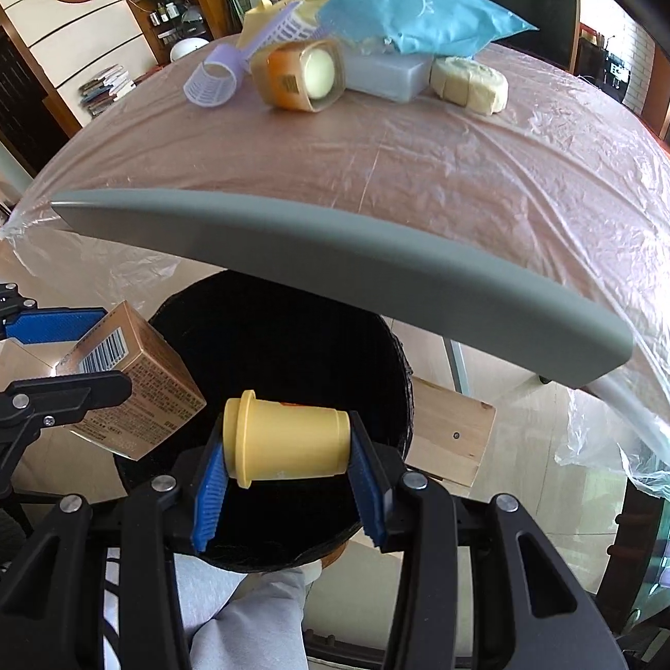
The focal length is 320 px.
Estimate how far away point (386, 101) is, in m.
0.14
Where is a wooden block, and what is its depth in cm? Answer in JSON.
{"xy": [452, 424], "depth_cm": 37.8}
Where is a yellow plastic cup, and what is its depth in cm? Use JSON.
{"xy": [269, 440], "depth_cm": 9.5}
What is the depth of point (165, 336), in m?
0.25
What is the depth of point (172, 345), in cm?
25.4
